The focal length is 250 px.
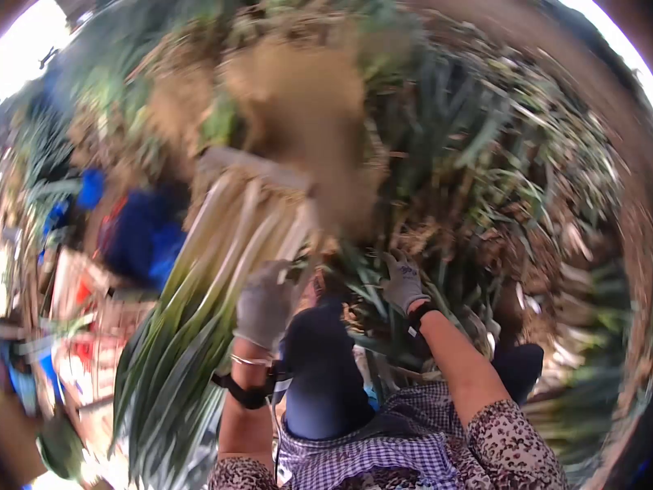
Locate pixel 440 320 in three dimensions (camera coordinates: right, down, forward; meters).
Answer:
(0.186, 0.123, 0.368)

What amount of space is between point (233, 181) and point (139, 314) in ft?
1.848

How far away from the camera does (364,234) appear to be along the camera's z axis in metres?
0.683

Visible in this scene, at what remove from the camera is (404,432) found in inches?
13.05

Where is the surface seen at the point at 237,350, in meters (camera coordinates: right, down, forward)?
(-0.112, 0.133, 0.284)

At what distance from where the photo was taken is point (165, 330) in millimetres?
434

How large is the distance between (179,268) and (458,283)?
30.77 inches

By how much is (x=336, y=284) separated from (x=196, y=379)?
483mm

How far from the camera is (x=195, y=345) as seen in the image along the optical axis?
0.422 metres

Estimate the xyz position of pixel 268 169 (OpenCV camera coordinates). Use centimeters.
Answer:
(-13.0, -17.0, 54.1)

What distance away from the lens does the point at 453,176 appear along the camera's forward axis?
715 mm

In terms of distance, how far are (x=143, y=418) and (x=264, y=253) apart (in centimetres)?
47.9

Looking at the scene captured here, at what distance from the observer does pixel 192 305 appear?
518 millimetres

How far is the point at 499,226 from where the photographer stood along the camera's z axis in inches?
30.95

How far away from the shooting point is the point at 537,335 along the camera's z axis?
2.350ft

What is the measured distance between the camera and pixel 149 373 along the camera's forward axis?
37.2cm

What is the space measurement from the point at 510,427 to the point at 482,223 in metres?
0.734
